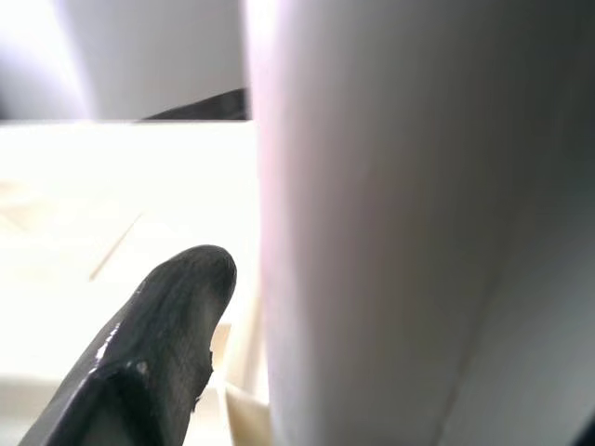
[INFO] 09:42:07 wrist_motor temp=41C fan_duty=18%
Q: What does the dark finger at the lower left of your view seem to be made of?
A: It looks like black rubber or plastic with a slight sheen.
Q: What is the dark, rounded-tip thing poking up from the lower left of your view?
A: Probably one of your gripper's fingers
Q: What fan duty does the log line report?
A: 18%
Q: depth from camera for the spot @ [390, 233]
Round it.
A: It's 2 inches away.
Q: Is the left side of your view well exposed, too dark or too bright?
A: Too bright, mostly washed out
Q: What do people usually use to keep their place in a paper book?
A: A bookmark
Q: How far away from the viewer does the surface at [159, 279] sit? Round it.
A: Roughly 3 inches from the viewpoint.
